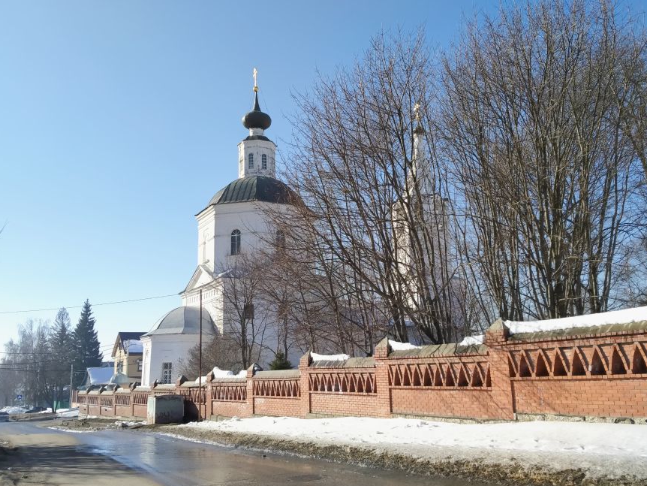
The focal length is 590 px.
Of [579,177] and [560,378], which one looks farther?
[579,177]

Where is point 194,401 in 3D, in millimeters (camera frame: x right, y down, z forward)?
(-5944, 7268, 27092)

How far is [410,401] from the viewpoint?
13072 millimetres

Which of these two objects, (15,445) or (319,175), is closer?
(319,175)

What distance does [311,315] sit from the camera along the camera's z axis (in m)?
19.0

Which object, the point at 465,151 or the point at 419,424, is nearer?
the point at 419,424

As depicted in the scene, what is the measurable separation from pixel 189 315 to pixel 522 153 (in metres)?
39.0

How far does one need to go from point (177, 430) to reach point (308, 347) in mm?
7083

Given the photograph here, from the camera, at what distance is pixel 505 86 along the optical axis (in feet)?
44.4

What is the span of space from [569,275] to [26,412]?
75.0 meters

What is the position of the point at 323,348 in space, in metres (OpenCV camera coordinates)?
(-0.02, 5.11, 28.52)

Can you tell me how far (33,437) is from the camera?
979 inches

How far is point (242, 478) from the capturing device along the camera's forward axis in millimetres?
9185

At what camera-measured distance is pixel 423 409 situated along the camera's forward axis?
41.6ft

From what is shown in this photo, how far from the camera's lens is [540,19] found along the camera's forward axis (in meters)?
13.2

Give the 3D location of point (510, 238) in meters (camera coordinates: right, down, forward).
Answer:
(4.26, -0.10, 13.48)

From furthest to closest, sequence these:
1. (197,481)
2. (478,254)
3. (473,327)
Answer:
(473,327)
(478,254)
(197,481)

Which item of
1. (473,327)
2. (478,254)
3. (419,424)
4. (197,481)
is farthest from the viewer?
(473,327)

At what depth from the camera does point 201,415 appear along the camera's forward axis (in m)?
26.0

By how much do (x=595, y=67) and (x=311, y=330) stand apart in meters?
10.7

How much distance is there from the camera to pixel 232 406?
74.2ft

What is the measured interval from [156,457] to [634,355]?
1003 cm

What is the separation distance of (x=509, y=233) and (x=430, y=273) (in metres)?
3.06
